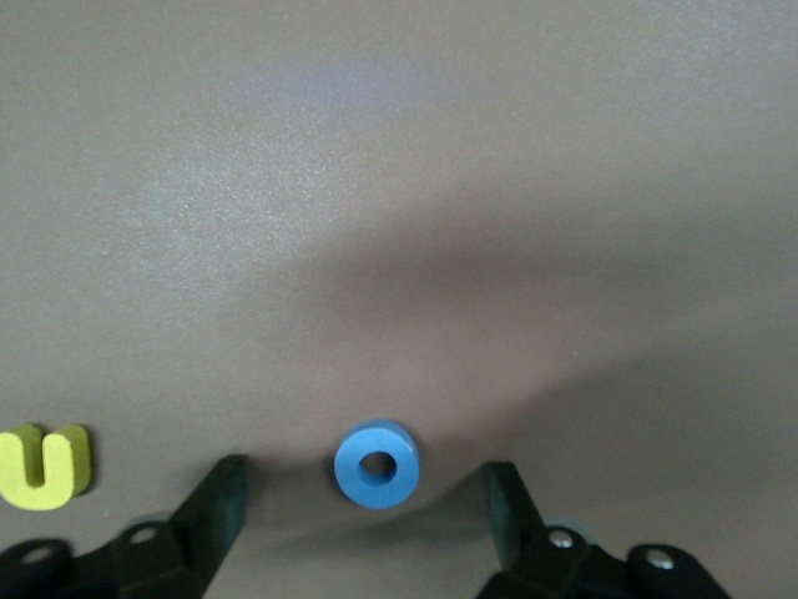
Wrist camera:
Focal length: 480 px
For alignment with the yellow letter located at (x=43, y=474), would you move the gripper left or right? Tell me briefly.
To center on the yellow letter located at (x=43, y=474), the arm must translate left.
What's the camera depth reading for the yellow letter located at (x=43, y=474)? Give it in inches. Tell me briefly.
The camera sees the yellow letter located at (x=43, y=474) at a depth of 5.7 inches.
